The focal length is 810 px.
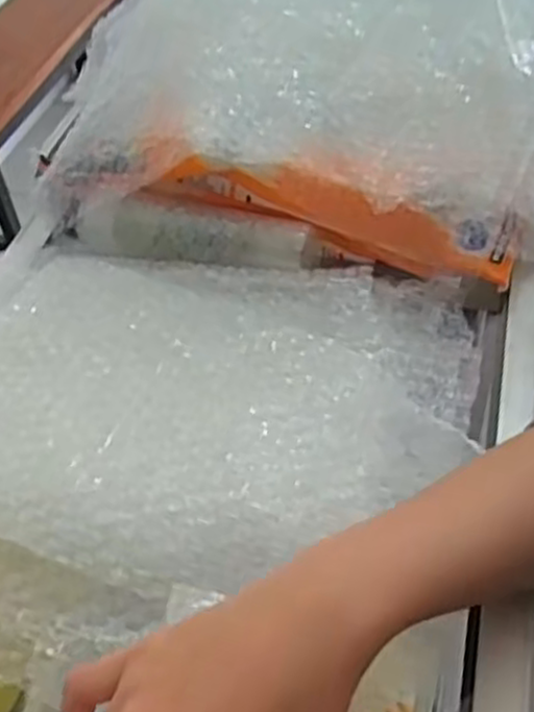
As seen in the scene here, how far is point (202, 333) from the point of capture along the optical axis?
0.502 meters

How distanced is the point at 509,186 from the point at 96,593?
1.155 ft

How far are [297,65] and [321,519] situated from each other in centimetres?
32.7

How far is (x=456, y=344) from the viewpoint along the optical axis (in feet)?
1.646

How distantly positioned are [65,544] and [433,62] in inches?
15.69

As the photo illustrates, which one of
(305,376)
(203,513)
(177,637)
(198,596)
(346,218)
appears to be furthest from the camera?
(346,218)

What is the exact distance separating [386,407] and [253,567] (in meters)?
0.113

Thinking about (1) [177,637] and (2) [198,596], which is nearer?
(1) [177,637]

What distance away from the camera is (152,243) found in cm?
56.4

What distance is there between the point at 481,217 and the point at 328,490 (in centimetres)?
21.1

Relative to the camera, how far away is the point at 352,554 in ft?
1.047

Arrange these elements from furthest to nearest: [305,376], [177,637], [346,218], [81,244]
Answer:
[81,244], [346,218], [305,376], [177,637]

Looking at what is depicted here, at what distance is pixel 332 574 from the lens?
1.027 feet

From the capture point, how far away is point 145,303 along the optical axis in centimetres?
52.0

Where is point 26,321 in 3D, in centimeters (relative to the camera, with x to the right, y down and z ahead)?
(-15.3, -2.2, 51.5)

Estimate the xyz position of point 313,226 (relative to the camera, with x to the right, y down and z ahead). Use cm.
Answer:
(3.1, -8.8, 54.2)

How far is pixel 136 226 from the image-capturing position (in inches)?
22.38

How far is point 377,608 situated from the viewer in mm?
306

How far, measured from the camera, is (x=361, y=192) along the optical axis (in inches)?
20.23

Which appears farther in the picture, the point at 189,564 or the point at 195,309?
the point at 195,309

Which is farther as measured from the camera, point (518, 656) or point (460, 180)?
point (460, 180)

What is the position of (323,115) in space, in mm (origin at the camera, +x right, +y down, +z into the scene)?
(38, -163, 538)

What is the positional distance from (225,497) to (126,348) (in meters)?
0.131
